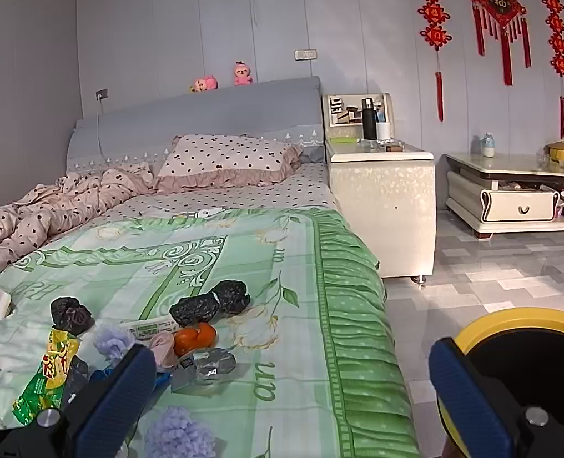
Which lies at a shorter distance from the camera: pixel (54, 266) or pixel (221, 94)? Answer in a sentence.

Of the two, pixel (54, 266) and pixel (221, 94), the one nearest the camera is pixel (54, 266).

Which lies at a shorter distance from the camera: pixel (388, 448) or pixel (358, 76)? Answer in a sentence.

Of the two, pixel (388, 448) and pixel (358, 76), the one nearest the camera is pixel (388, 448).

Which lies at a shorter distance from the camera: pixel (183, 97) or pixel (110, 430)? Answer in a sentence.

Of the two, pixel (183, 97) and pixel (110, 430), the one nearest the camera is pixel (110, 430).

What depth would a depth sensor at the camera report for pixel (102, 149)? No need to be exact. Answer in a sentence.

Seen from the camera, pixel (102, 149) lies at a depth of 2.3 m.

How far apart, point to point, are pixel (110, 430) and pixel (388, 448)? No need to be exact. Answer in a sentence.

In the real scene, pixel (110, 430) and pixel (388, 448) are separated by 0.3 m, point to point.

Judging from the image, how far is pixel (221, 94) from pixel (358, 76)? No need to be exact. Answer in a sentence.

distance from pixel (221, 94) to pixel (358, 76) is roughly 1.0 m

